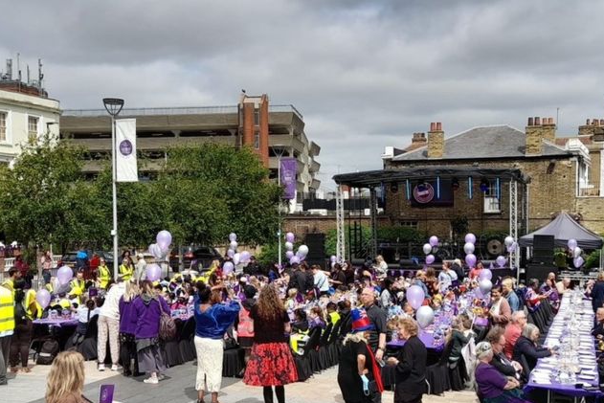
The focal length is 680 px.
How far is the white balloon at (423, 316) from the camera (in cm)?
900.8
